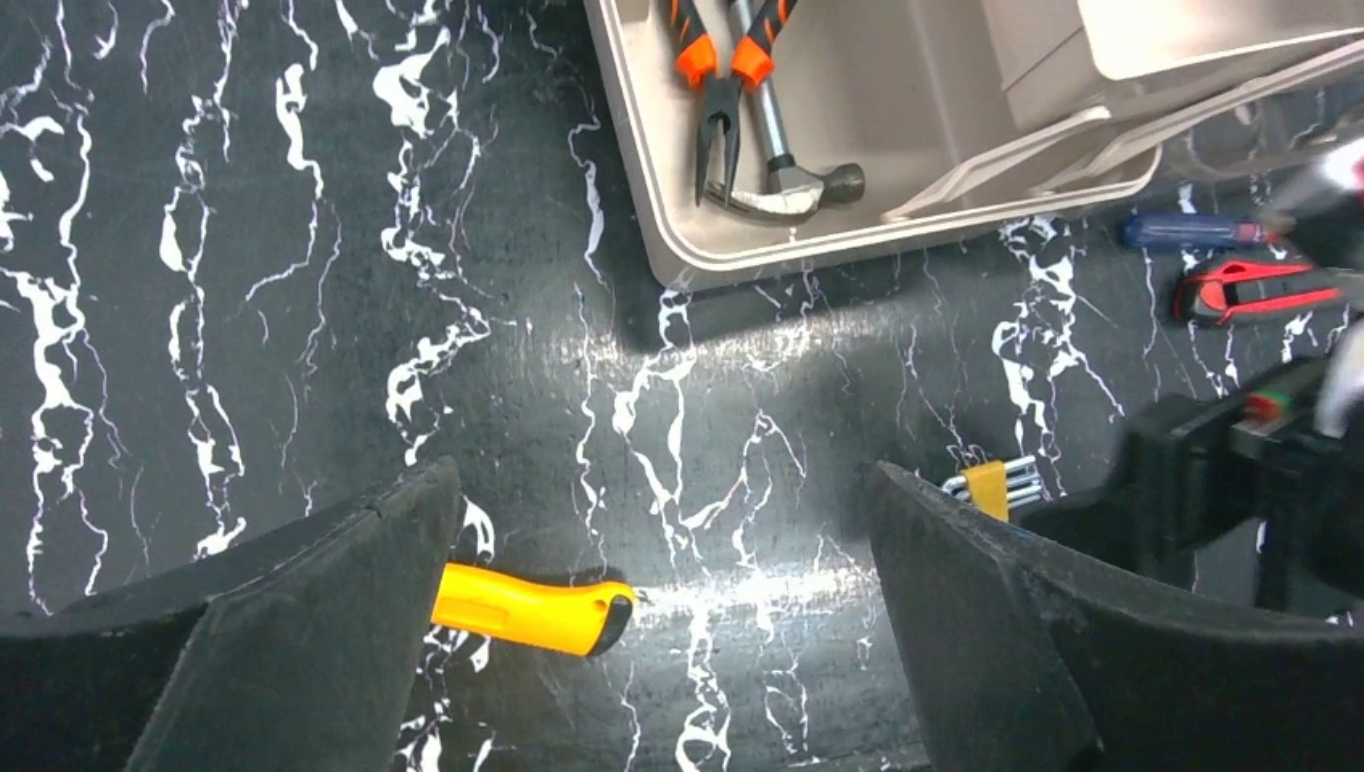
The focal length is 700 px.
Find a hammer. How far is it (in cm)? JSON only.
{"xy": [798, 188], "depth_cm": 35.3}
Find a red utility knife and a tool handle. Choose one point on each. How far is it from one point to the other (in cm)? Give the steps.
Red utility knife: pixel (1234, 290), depth ≈ 39.2 cm
Tool handle: pixel (570, 620), depth ≈ 31.3 cm
Offset in the image plane ≈ 40.1 cm
Depth offset = 39.2 - 31.3 = 7.9 cm
Distance = √(offset in the image plane² + depth offset²) = √(40.1² + 7.9²) = 40.9 cm
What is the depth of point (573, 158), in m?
0.36
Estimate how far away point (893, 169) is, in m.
0.38
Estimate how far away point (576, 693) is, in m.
0.33
